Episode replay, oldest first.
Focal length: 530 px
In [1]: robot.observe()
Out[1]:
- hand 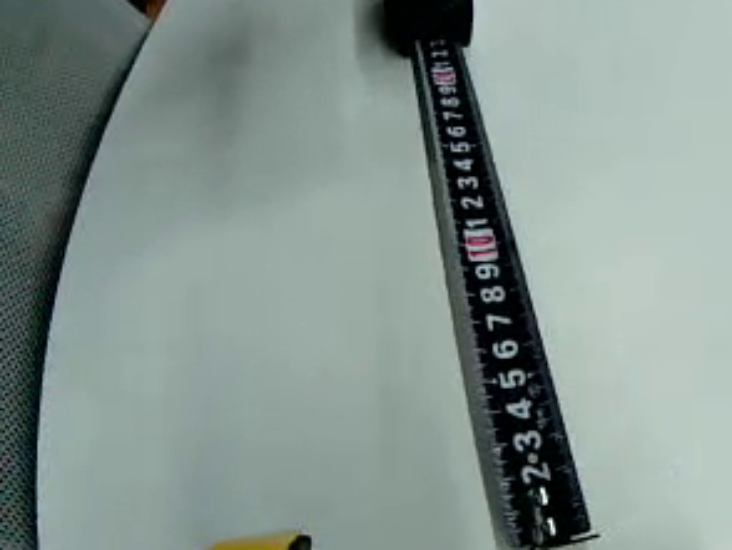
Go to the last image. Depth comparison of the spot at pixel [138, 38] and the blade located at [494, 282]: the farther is the spot at pixel [138, 38].
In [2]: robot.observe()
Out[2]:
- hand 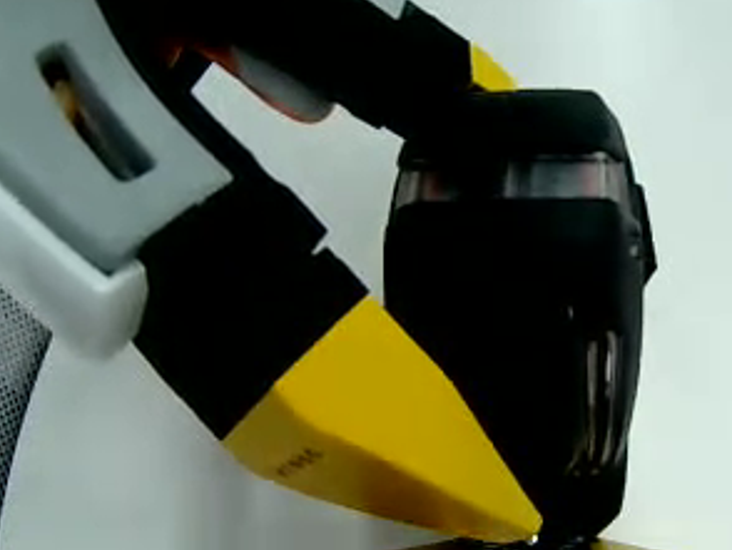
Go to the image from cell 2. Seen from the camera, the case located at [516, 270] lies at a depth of 7.6cm.
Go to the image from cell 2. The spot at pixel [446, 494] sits 6.8cm from the camera.
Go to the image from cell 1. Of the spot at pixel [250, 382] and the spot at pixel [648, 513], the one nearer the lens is the spot at pixel [648, 513].
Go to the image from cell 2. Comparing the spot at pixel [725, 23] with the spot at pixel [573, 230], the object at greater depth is the spot at pixel [725, 23].
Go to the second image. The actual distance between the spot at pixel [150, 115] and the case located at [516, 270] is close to 5.6cm.
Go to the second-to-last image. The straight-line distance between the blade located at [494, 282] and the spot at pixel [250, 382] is 9.7cm.
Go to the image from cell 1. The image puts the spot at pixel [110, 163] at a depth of 29.7cm.
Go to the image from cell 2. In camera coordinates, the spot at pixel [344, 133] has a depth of 25.0cm.
